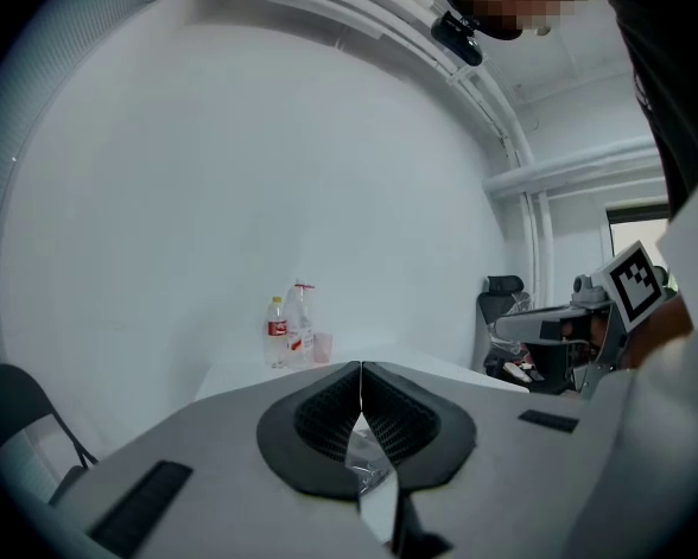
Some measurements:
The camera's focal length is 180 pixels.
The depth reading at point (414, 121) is 948mm.
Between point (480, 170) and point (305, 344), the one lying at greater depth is point (480, 170).
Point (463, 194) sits 1177mm from the camera.
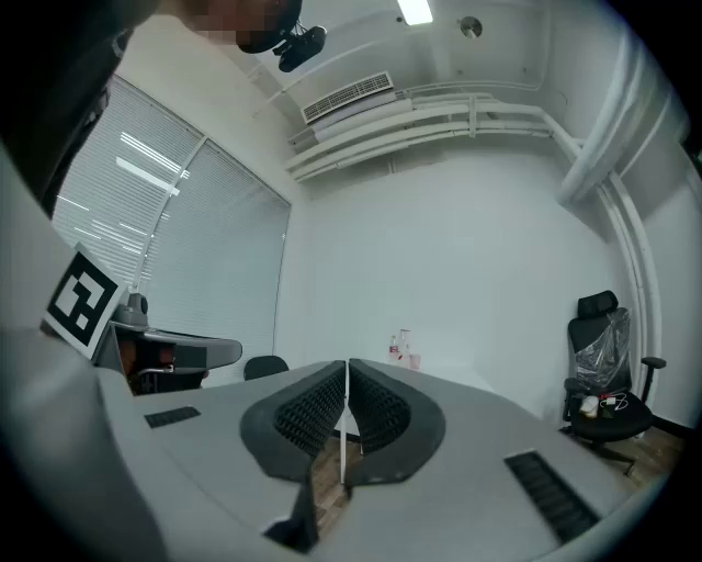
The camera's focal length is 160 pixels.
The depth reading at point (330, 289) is 1578mm.
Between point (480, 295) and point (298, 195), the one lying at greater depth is point (298, 195).
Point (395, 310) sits 1274mm from the camera.
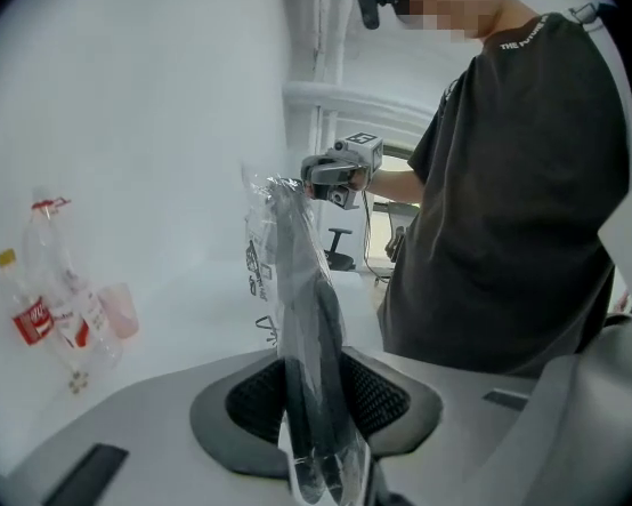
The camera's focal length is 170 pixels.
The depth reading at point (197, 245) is 558mm.
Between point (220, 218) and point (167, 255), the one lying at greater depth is point (220, 218).
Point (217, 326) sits 322mm from the camera.
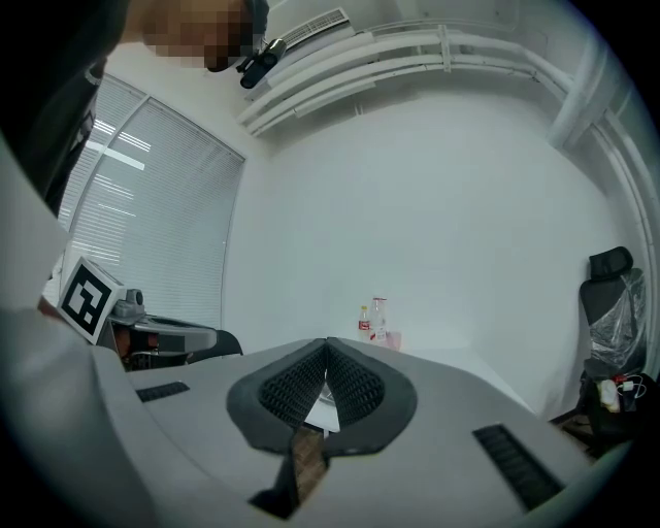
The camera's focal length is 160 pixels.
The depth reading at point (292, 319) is 1041mm.
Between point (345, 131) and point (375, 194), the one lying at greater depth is point (345, 131).
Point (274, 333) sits 1087mm from the camera.
